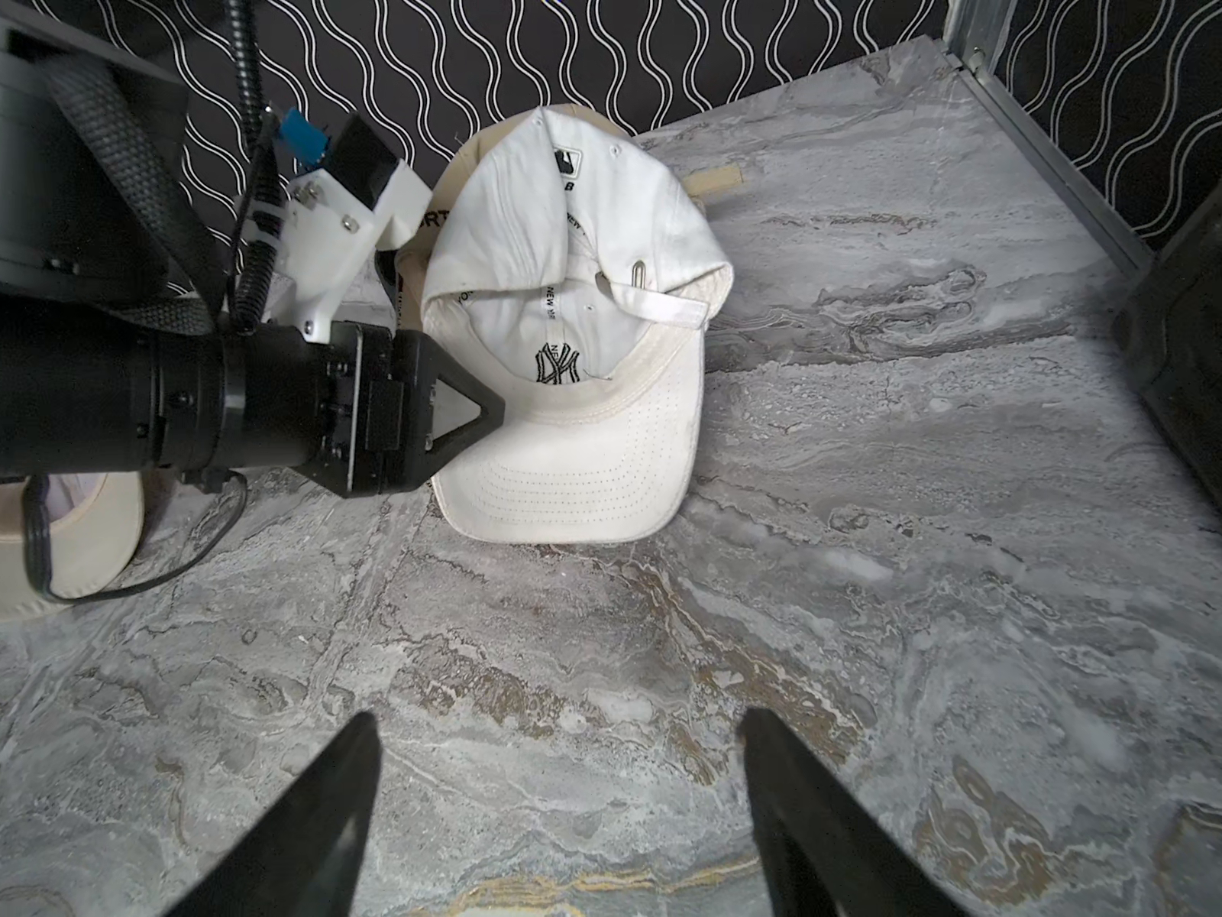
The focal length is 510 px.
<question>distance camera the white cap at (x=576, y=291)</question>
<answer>Around 14.1 inches</answer>
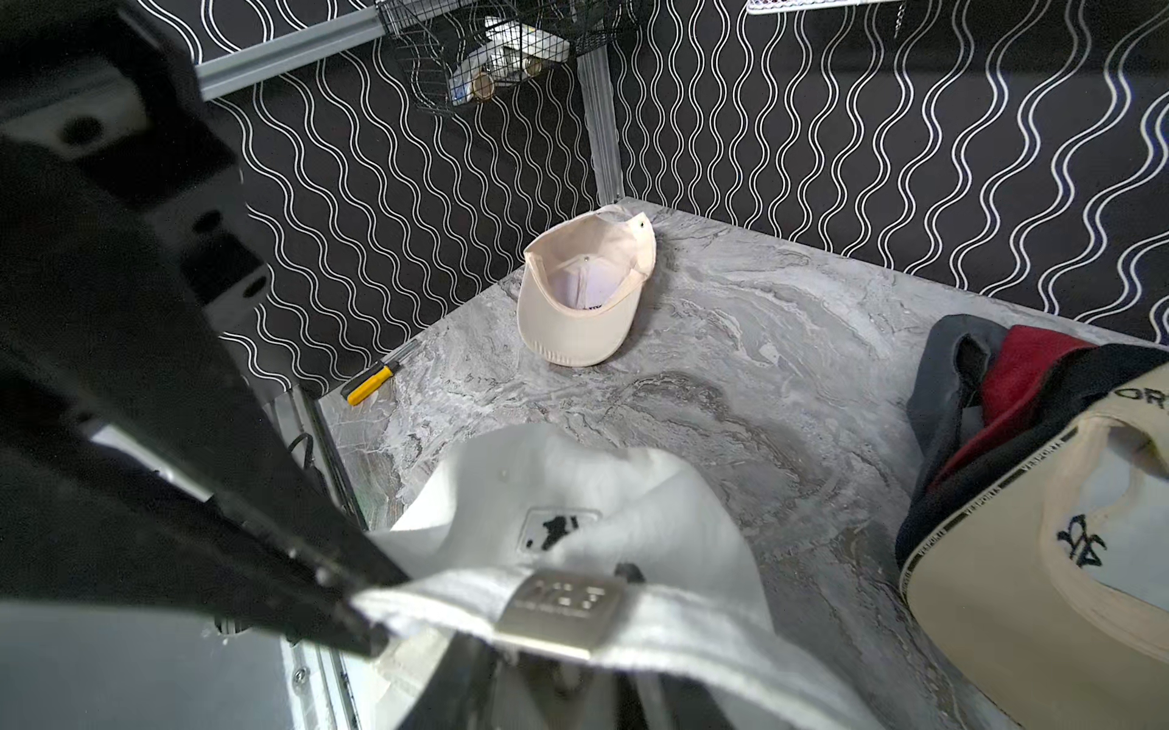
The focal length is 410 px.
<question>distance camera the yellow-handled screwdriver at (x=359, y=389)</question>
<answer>Around 25.4 inches</answer>
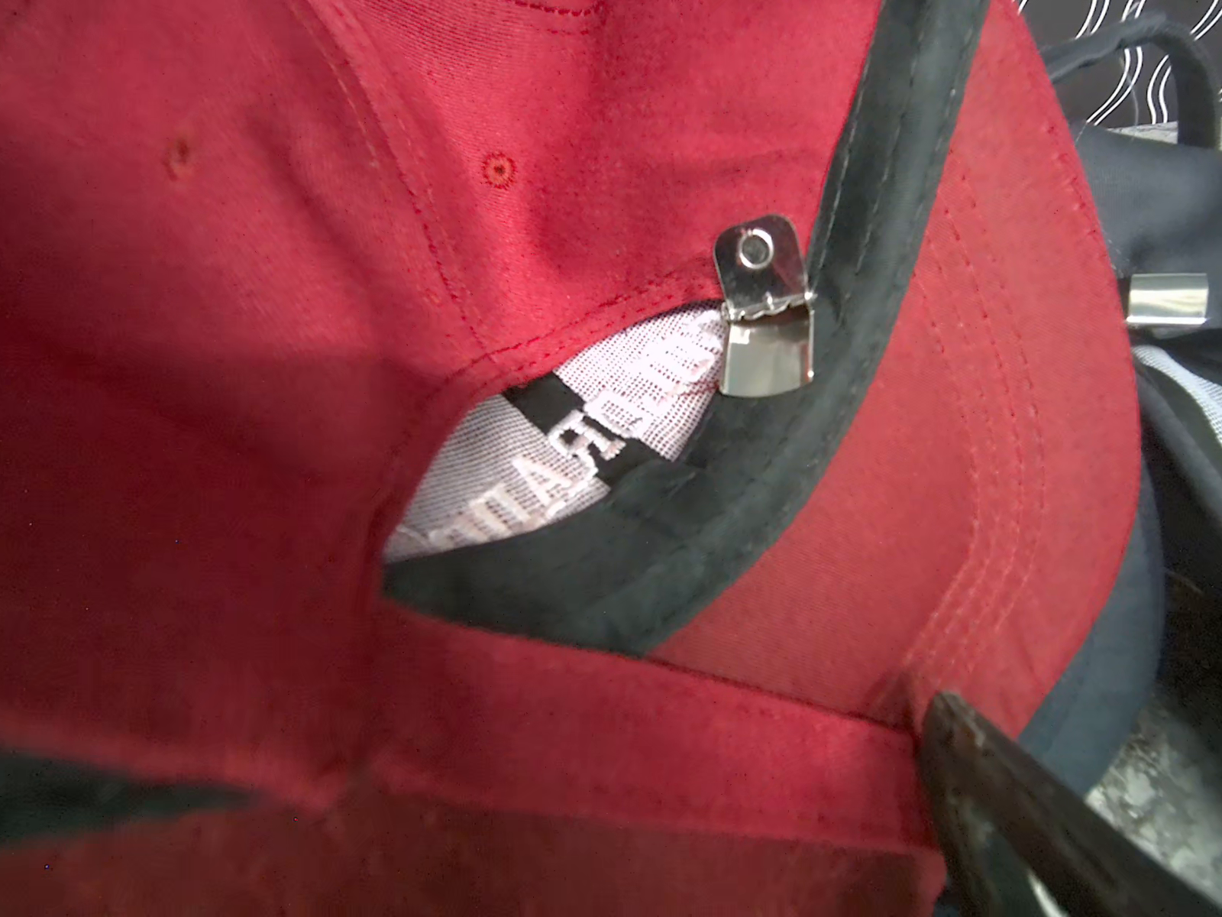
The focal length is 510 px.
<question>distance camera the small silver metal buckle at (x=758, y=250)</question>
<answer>Around 3.9 inches</answer>
